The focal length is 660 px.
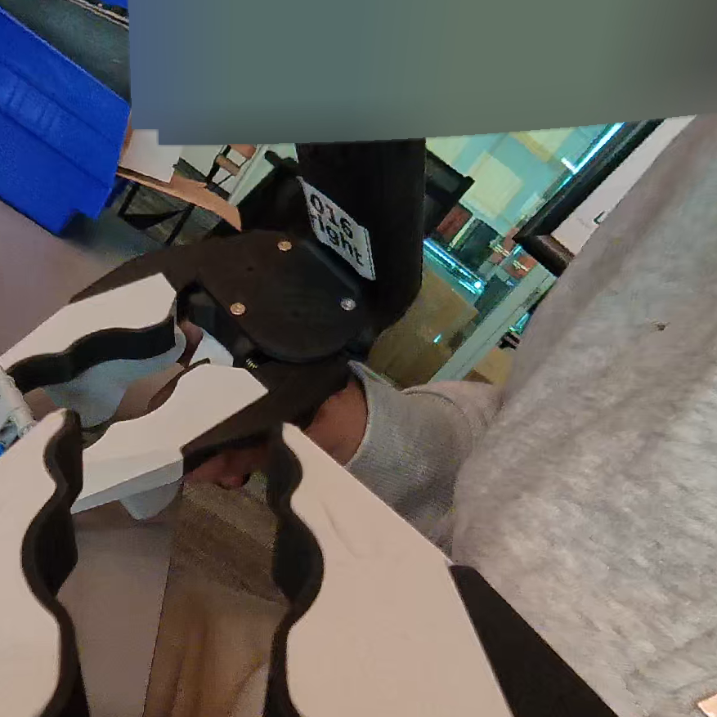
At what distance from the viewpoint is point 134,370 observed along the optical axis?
0.871ft

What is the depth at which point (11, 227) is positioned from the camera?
16.64 inches

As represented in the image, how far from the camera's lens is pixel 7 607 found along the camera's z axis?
0.071m

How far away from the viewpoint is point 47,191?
0.454m

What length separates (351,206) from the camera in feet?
0.793

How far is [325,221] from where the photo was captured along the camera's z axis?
0.265m

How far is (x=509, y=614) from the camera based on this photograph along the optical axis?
0.088 metres
